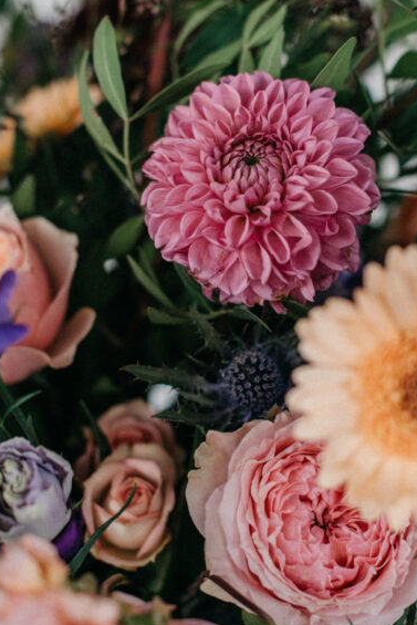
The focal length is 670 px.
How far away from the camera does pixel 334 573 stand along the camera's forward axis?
267 mm

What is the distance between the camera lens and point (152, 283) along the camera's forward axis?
335mm

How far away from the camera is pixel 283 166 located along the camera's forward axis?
26cm

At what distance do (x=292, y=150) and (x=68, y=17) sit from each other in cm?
26

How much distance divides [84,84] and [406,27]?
6.4 inches

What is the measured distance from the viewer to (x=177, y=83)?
298 millimetres

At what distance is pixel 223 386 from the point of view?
0.98ft

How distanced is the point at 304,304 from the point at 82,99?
15cm

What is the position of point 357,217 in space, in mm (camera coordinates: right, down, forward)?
(59, -37, 261)

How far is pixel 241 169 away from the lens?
26 cm

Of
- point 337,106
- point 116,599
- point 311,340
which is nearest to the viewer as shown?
point 311,340

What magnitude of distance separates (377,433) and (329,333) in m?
0.04

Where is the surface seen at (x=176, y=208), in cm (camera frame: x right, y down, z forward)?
(-1, -4, 26)

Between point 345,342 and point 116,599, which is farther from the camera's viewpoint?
point 116,599

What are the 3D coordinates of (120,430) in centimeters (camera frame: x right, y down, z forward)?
(-4, 6, 35)

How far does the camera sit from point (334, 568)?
27cm

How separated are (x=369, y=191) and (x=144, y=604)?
0.18 m

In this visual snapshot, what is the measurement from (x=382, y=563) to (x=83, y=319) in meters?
0.19

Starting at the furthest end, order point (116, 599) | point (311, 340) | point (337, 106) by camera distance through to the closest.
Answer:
point (337, 106) > point (116, 599) > point (311, 340)

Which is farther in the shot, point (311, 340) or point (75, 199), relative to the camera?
point (75, 199)

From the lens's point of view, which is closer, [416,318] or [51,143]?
[416,318]

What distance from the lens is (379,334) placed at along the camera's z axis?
0.21 metres

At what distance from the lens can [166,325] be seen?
0.36 meters
